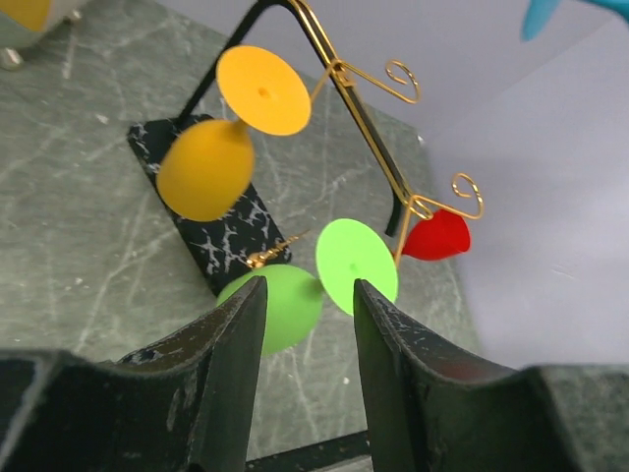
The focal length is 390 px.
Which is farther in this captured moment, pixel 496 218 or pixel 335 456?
pixel 496 218

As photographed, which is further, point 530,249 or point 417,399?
point 530,249

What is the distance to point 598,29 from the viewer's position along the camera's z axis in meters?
0.797

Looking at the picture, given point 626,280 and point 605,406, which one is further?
point 626,280

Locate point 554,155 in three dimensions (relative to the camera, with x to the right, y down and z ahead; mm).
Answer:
(525, -180, 827)

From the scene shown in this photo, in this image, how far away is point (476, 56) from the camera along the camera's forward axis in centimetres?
83.9

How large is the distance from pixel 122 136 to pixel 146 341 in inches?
10.66

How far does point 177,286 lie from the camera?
476 mm

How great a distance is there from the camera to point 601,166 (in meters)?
0.757

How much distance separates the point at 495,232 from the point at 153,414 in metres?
0.969

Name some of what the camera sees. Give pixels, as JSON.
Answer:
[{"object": "blue wine glass", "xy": [546, 11]}]

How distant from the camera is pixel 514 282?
86.0 centimetres

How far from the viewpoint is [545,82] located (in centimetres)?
86.6

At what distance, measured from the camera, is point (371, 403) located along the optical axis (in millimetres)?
107

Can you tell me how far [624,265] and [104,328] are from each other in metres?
0.861

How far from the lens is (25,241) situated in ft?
1.287

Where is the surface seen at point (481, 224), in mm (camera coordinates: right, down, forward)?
(412, -34, 940)

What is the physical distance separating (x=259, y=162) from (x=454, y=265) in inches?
21.50
